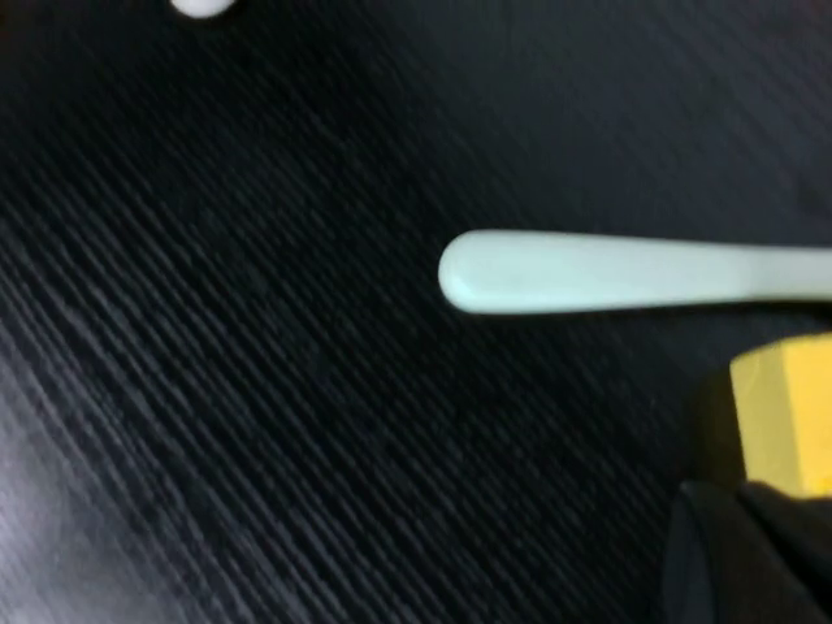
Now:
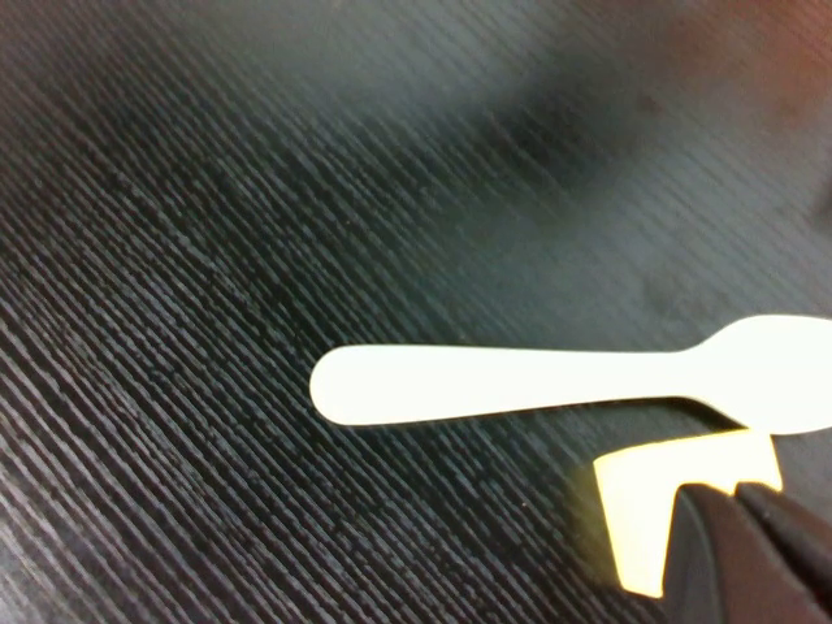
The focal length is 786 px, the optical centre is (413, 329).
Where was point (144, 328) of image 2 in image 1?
[275, 207]
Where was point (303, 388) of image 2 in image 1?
[429, 274]
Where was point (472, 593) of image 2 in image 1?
[594, 489]
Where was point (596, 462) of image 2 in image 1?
[733, 365]
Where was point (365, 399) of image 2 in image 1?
[495, 288]
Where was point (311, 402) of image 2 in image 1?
[438, 288]
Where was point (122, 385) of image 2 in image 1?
[254, 263]
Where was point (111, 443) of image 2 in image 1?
[241, 319]
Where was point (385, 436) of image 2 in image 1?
[511, 328]
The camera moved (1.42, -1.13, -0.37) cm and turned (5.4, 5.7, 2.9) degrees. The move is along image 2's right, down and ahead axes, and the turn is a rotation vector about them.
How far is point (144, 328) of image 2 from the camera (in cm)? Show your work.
Same point in image 1: (275, 207)
Lens distortion: small
Without the rotation = (275, 207) rotated by (-5.4, -5.7, -2.9) degrees = (190, 289)
Shift in x = 190 - 144 = 46 px
Pixels from centre = 190 - 413 = -223 px
Depth = (focal length * move right - pixels from centre * move ahead) / shift = (786 * 1.42 - (-223) * (-0.37)) / 46 = (1116.12 - 82.51) / 46 = 1033.61 / 46 = 22.5 cm
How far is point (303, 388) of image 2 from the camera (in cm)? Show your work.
Same point in image 1: (429, 274)
Lens distortion: small
Without the rotation = (429, 274) rotated by (-5.4, -5.7, -2.9) degrees = (350, 349)
Shift in x = 350 - 303 = 47 px
Pixels from centre = 350 - 413 = -63 px
Depth = (focal length * move right - pixels from centre * move ahead) / shift = (786 * 1.42 - (-63) * (-0.37)) / 47 = (1116.12 - 23.31) / 47 = 1092.81 / 47 = 23.3 cm
